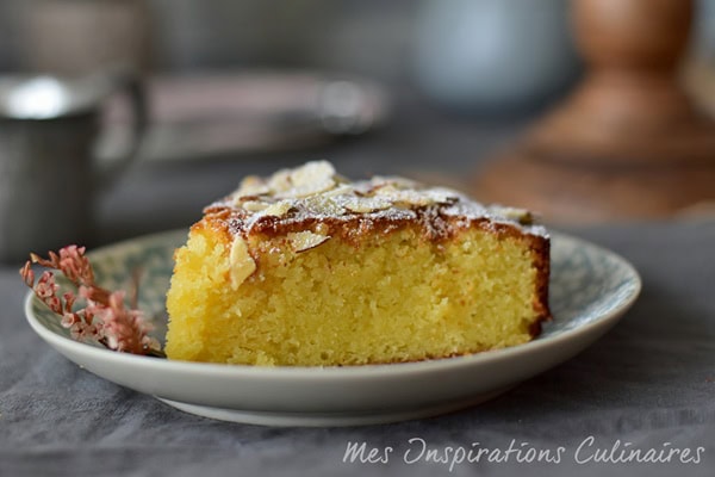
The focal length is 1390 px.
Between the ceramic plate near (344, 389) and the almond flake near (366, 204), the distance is 0.074 meters.
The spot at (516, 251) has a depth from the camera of 0.397 meters.
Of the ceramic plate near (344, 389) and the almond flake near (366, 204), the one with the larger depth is the almond flake.
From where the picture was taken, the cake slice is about 0.384 meters away.
